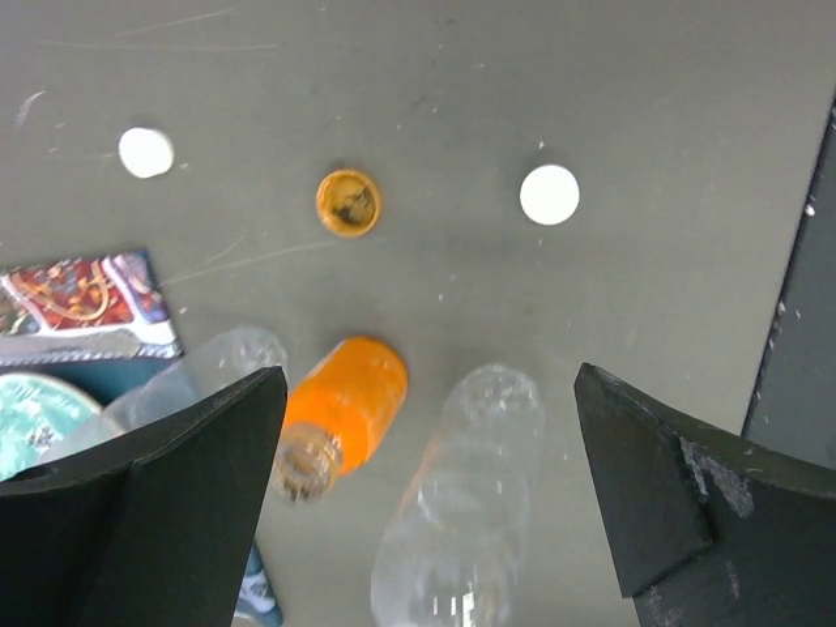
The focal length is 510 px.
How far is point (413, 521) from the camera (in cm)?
21.9
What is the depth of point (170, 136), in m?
0.344
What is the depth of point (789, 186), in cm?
25.7
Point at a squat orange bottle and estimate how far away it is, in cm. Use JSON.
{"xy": [341, 412], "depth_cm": 29.1}
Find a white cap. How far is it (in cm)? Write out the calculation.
Pixel: (550, 192)
Endpoints: (549, 165), (549, 225)
Size in pixels = 225 - 165 = 60 px
Actual size ≈ 3.2 cm
Distance from the camera = focal length × actual size / size in pixels = 510 × 3.2 / 60 = 27.2 cm
